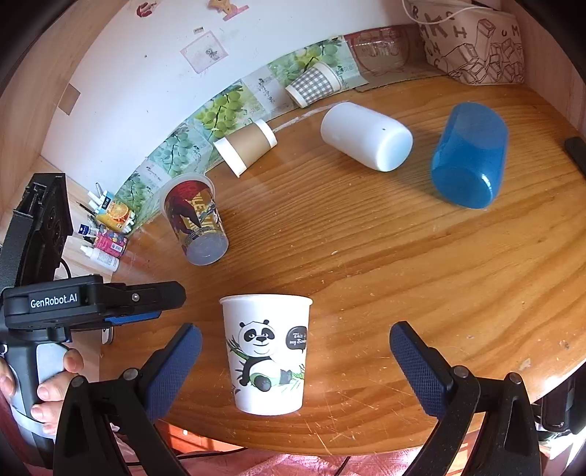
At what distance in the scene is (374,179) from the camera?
0.219 metres

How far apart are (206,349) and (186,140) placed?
1.475 ft

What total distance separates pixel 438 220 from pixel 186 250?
0.855 feet

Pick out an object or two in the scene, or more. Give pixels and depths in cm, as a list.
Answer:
- wooden table [403, 278]: 16.9 cm

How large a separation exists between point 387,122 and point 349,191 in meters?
0.085

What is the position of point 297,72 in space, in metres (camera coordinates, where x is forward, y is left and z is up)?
(0.322, -0.002, 0.355)

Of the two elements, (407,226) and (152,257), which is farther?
(152,257)

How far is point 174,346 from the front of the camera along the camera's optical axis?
82 mm

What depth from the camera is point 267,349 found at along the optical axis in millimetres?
135

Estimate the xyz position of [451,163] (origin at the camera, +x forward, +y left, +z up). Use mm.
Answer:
(134, -120, 74)

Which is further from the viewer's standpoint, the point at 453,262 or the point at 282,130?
the point at 282,130

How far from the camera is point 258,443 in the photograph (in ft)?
0.519

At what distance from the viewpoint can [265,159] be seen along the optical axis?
32.5cm

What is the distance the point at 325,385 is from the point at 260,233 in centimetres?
17.8

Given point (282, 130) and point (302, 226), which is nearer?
point (302, 226)

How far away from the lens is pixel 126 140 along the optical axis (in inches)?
14.73

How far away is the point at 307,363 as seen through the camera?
0.176 m

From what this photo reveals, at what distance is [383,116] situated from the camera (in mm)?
182
